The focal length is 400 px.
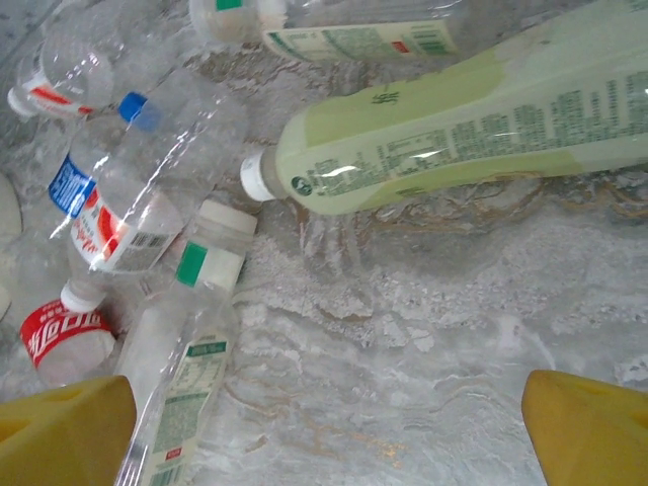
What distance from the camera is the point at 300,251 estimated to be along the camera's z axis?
0.27m

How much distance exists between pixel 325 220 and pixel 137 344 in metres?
0.15

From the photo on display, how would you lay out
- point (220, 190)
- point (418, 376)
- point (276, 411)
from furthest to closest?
point (220, 190) > point (276, 411) > point (418, 376)

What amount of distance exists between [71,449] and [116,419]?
1.5 cm

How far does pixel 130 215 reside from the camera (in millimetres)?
282

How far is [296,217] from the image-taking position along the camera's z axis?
274 millimetres

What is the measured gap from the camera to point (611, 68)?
0.13 meters

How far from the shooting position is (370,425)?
238mm

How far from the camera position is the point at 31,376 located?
453 millimetres

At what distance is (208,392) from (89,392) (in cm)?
21.4

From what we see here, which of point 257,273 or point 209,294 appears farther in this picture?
point 257,273

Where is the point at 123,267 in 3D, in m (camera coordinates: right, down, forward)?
(-0.157, 0.019, 0.305)

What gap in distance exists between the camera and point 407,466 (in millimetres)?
225

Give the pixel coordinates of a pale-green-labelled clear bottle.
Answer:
(466,127)

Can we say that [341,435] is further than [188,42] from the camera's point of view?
No

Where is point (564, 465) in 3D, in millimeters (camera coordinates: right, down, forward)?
(49, 45, 80)

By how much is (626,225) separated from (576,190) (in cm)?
2.6

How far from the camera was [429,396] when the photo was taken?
221mm
